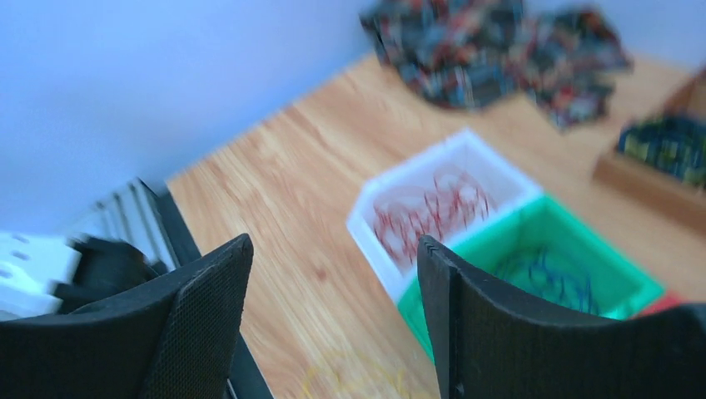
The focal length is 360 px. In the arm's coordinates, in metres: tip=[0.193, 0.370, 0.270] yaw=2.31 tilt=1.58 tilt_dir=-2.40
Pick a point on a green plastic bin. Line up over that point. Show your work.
Green plastic bin: at (540, 230)
Spot straight below the gripper: (402, 390)
Error right in the image ≈ 0.156 m
Error up in the image ≈ 0.127 m
Image right, in the arm's axes = (cos(yaw), sin(yaw)) = (cos(2.31), sin(2.31)) = (-0.674, 0.739)
Image up, in the arm's axes = (-sin(yaw), cos(yaw)) = (-0.739, -0.674)
Move = error right × image right + error up × image up = 0.156 × (-0.674, 0.739) + 0.127 × (-0.739, -0.674) = (-0.199, 0.030) m
Target = tip + move = (0.193, 0.370) + (-0.199, 0.030) = (-0.006, 0.400) m
Distance to move = √((-0.199)² + 0.030²) = 0.201 m
Lined up to begin with (within 0.02 m)? 0.201 ≥ 0.02, so no
